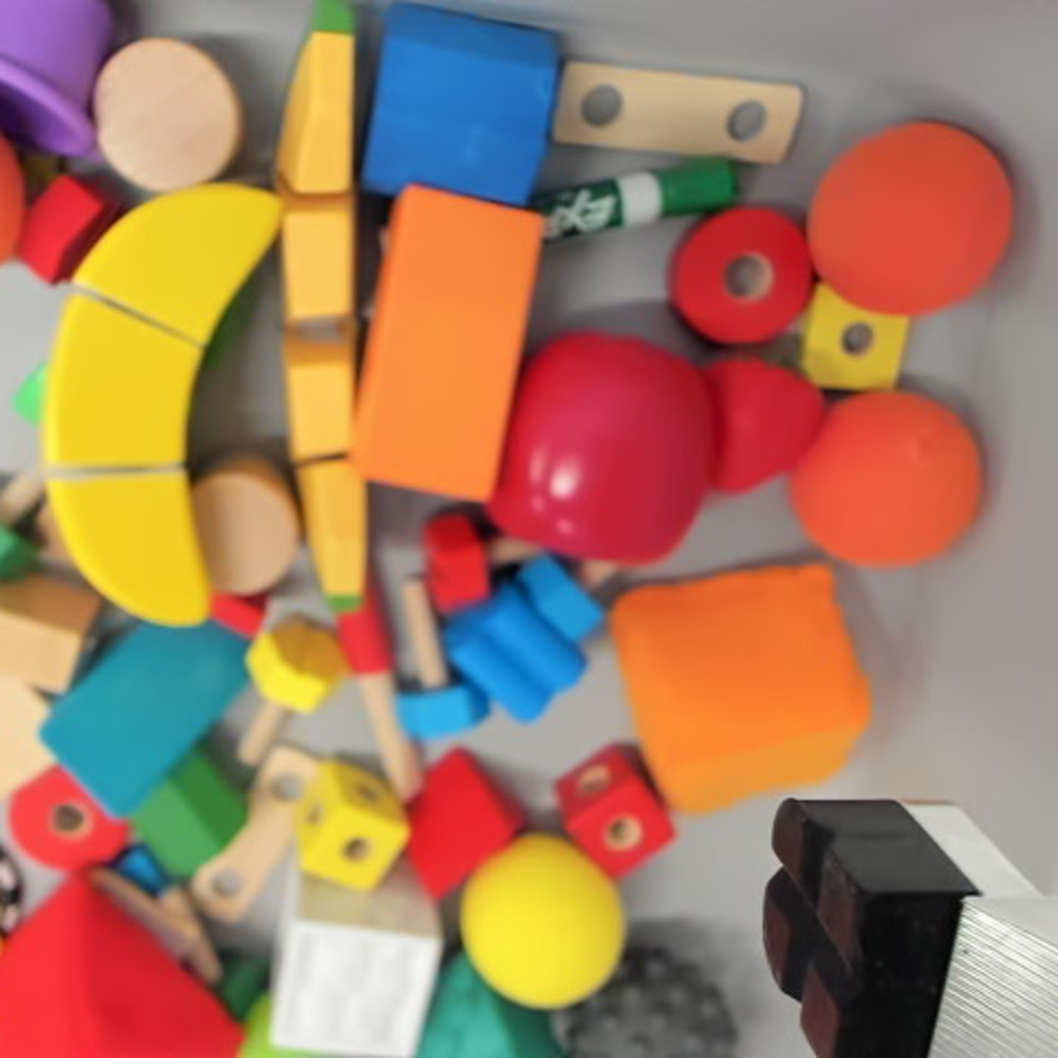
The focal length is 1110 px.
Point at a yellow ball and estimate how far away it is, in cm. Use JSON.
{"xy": [541, 913], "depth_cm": 41.3}
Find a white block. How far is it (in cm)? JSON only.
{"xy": [358, 953], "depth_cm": 41.9}
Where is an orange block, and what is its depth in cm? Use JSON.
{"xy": [461, 263], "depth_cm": 34.3}
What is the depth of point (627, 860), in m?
0.438
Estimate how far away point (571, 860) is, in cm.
42.4
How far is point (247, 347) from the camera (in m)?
0.403
